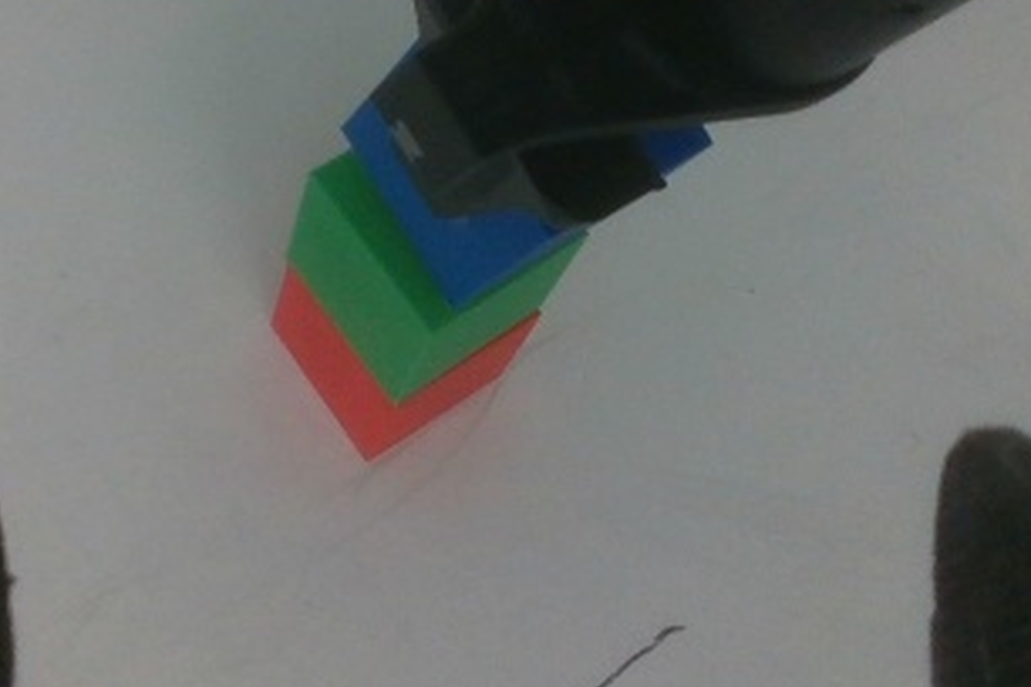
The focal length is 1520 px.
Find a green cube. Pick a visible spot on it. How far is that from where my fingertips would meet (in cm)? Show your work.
Where the fingertips would meet: at (481, 576), depth ~ 11.9 cm
Green cube: at (412, 335), depth ~ 35.8 cm
Forward = object depth - fingertip depth = 35.8 - 11.9 = 23.9 cm
Right of the fingertips ~ -0.8 cm
Down from the fingertips ~ 0.6 cm
Distance = sqrt(forward**2 + right**2 + down**2) = sqrt(23.9**2 + (-0.8)**2 + 0.6**2) = 23.9 cm
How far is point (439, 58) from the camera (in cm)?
27.5
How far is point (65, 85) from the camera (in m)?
0.504
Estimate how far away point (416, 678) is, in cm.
42.2
